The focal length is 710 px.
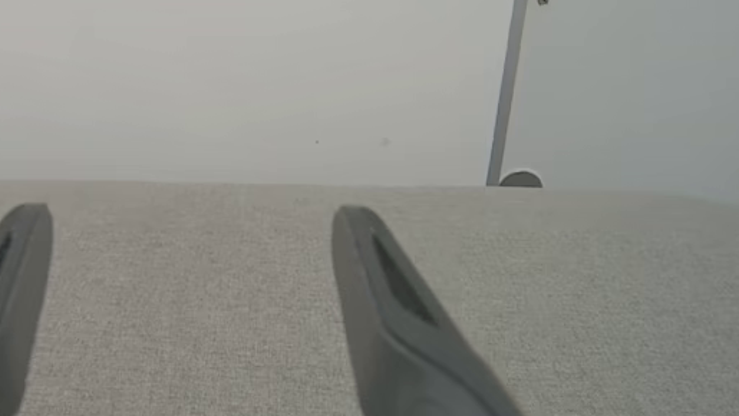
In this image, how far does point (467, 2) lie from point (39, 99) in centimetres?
40.0

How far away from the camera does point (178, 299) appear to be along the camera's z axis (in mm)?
343

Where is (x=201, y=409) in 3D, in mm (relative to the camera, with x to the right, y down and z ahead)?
(-67, 81, 283)

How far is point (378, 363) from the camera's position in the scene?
9.0cm

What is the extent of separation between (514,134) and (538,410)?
502mm

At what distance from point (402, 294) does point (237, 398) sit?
0.212 m

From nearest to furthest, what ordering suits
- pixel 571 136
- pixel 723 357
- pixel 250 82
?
pixel 723 357
pixel 250 82
pixel 571 136

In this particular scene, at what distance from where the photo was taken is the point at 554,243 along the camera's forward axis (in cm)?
44.4

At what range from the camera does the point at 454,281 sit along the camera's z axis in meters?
0.388

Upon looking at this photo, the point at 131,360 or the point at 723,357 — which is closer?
the point at 131,360

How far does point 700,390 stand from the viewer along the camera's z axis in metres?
0.341

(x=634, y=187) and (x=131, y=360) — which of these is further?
(x=634, y=187)

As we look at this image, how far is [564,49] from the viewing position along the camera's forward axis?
74.5cm

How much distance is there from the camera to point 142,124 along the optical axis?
2.132ft

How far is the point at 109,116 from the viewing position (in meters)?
0.641

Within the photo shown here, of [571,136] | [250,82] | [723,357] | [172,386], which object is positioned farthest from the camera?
[571,136]

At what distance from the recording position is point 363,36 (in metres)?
0.642

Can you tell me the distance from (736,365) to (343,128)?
39.5 centimetres

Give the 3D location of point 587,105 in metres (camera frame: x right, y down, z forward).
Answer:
(0.210, -0.105, 0.776)

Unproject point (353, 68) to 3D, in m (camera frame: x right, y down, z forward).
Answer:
(-0.015, -0.128, 0.656)

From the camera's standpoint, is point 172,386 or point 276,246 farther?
point 276,246

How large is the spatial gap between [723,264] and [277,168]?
37.5 cm

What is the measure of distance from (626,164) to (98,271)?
0.610m
